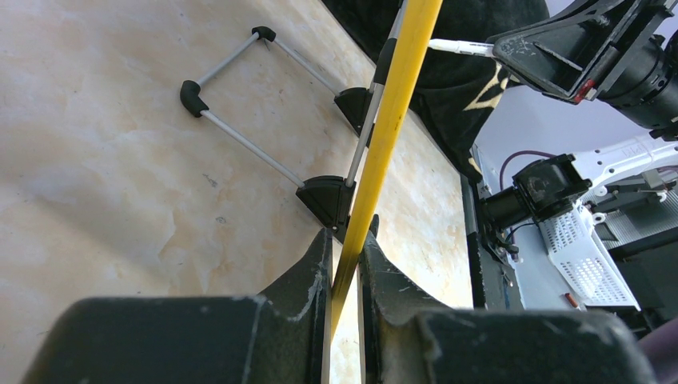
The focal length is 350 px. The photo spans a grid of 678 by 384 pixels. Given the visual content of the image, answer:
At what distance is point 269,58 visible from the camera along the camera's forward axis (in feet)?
1.05

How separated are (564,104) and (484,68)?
36.3cm

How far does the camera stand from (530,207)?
54.7cm

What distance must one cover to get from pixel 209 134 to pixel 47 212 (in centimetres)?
10.1

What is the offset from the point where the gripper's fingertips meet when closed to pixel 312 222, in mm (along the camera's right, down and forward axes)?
(-24, 3, 106)

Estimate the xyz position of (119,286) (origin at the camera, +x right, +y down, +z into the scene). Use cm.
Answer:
(-9.3, 3.9, 14.2)

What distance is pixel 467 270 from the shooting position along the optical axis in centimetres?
44.1

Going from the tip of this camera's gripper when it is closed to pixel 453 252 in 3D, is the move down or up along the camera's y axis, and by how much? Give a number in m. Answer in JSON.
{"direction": "down", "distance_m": 0.057}

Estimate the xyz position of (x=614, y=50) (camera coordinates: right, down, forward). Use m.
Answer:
(0.224, -0.117, 0.283)

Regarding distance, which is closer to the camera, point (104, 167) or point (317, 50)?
point (104, 167)

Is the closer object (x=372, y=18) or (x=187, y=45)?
(x=187, y=45)

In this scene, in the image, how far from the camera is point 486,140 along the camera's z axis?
86.2cm

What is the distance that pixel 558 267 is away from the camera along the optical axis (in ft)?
2.84

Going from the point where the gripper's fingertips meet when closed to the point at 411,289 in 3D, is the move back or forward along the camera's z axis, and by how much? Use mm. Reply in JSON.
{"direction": "back", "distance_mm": 65}

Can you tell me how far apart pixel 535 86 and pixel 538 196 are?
0.878 ft

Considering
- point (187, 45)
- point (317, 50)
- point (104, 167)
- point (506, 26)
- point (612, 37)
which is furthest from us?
point (506, 26)

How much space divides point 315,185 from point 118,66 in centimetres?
13.7

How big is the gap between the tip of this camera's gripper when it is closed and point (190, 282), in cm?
8.0

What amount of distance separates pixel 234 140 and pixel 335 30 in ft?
1.10

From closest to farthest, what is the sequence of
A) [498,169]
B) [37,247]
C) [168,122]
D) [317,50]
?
[37,247]
[168,122]
[317,50]
[498,169]

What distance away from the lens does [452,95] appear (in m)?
0.56

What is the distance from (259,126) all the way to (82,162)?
126 mm

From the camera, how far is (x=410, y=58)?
82mm

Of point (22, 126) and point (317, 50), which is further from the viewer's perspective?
point (317, 50)

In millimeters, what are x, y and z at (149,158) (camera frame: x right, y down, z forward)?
(-102, -17, 180)

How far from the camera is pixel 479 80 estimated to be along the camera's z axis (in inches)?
21.49

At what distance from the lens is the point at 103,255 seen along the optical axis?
143mm
